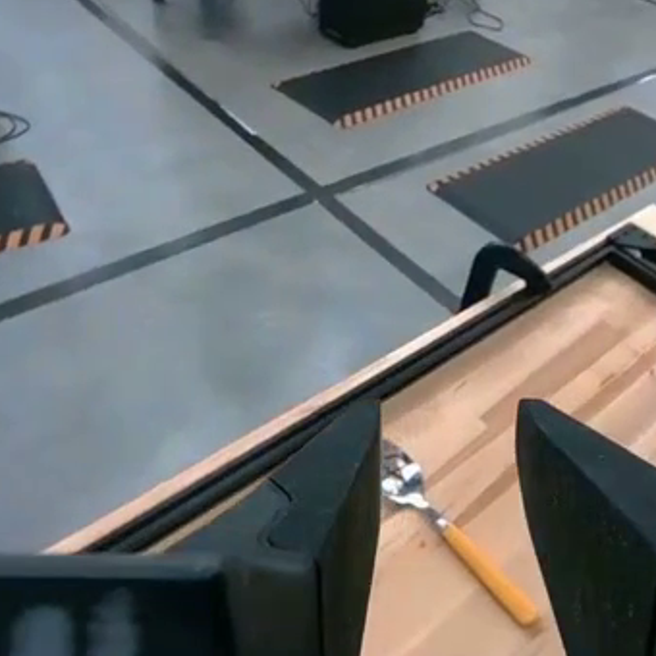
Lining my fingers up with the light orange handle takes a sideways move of 0.071 m right.
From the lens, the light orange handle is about 0.489 m away.
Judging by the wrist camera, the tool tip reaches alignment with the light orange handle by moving down.
